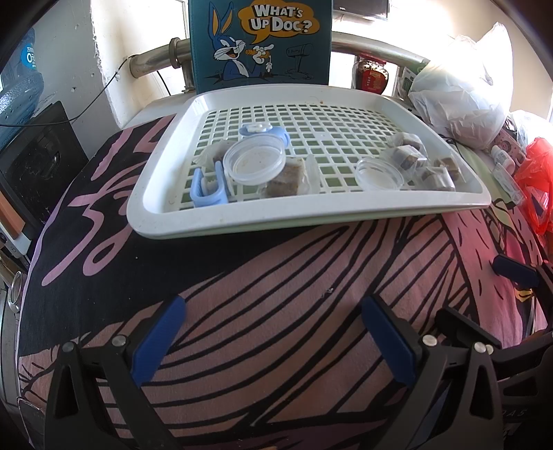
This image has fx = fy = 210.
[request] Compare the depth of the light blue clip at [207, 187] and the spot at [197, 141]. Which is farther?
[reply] the spot at [197, 141]
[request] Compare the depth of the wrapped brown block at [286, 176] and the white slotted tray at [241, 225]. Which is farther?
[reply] the wrapped brown block
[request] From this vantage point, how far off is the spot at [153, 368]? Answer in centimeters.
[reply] 6.4cm
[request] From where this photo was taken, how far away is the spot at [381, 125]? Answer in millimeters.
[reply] 235mm
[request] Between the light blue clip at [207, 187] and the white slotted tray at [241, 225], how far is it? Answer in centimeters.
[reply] 5.2cm
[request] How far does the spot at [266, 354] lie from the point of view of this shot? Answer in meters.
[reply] 0.097m
